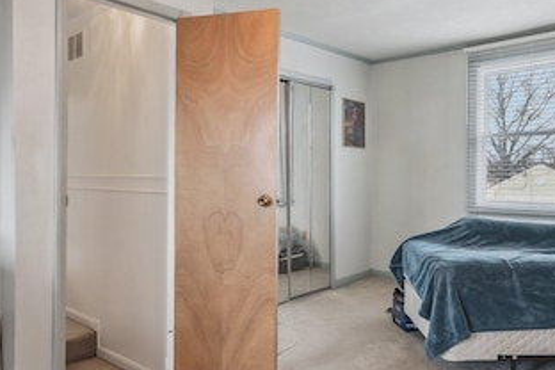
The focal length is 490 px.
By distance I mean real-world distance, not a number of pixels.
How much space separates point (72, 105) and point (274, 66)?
6.69 ft

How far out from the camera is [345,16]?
395 cm

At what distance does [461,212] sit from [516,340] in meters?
2.29

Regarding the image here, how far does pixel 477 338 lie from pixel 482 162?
8.07 ft

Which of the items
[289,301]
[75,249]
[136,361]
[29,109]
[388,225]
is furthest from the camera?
[388,225]

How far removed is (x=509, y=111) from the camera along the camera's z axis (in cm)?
441

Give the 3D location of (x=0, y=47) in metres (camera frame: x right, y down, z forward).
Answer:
(-1.22, -0.61, 2.27)

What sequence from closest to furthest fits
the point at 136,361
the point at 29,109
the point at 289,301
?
1. the point at 29,109
2. the point at 136,361
3. the point at 289,301

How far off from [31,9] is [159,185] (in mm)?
1127

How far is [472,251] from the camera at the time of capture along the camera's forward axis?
3.14m

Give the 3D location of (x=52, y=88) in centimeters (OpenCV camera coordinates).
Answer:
(-103, -45, 234)

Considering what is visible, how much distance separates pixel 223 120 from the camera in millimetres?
2676

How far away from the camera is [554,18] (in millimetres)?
3846

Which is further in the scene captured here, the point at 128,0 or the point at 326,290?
the point at 326,290

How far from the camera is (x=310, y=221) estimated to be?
15.8 ft

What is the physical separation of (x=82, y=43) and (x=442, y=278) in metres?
3.09

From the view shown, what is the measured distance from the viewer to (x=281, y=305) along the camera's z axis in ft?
14.3

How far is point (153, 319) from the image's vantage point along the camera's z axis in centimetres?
303

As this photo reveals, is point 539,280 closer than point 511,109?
Yes

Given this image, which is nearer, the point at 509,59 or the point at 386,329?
the point at 386,329

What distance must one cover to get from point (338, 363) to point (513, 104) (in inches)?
117

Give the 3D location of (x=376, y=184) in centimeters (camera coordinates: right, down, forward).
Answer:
(114, 0, 547)

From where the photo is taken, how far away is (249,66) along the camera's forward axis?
2606 millimetres
